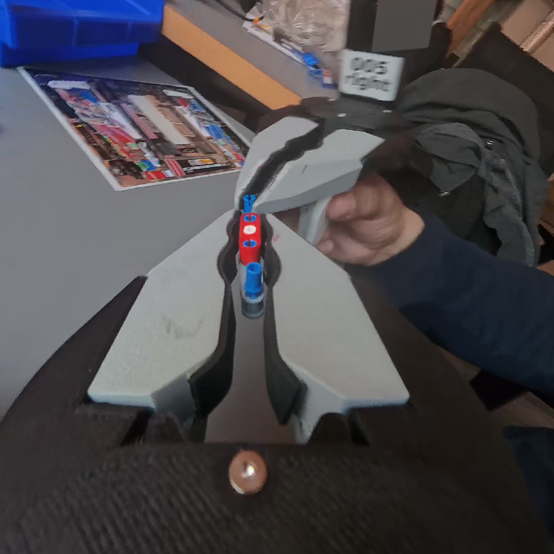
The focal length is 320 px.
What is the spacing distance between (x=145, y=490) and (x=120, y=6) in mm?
491

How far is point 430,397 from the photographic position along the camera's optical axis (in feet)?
0.23

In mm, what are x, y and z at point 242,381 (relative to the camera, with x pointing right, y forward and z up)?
(-21, 188, -58)

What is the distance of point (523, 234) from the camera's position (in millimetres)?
837

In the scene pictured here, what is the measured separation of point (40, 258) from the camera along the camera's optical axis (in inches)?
6.45

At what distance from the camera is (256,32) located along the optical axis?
0.47 metres

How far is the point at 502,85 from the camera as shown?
0.83m

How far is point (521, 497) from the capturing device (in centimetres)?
5.8

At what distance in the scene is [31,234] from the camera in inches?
6.63

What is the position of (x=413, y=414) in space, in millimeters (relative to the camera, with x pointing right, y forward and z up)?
(25, 67, -25)

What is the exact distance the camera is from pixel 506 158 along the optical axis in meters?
0.84

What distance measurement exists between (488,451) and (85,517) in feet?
0.21

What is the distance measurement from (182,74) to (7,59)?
0.22 metres

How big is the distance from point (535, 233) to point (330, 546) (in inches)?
41.60

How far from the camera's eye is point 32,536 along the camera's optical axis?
4.4 cm

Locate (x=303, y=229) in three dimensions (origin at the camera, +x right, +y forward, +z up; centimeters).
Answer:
(1.3, 17.9, 2.7)
